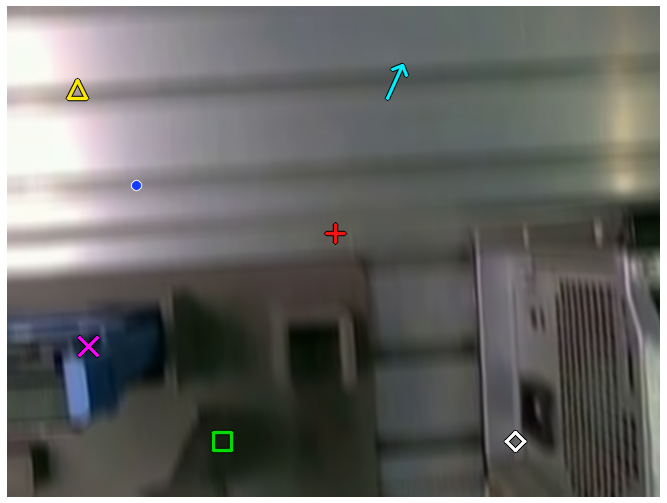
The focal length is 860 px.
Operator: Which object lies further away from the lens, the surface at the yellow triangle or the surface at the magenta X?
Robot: It would be the surface at the yellow triangle.
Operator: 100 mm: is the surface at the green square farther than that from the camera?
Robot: Yep
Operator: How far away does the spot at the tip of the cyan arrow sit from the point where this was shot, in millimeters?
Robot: It's 382 mm away.
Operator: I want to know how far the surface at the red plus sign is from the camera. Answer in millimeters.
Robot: 380 mm from the camera.
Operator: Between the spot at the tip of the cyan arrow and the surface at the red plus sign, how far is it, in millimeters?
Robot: Straight line: 80 mm.
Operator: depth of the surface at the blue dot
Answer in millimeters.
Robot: Close to 375 mm.
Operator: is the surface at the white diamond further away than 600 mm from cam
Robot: Nope
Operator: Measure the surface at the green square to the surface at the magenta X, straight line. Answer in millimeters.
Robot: About 140 mm apart.
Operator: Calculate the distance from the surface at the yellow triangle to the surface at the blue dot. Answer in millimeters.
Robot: ~50 mm
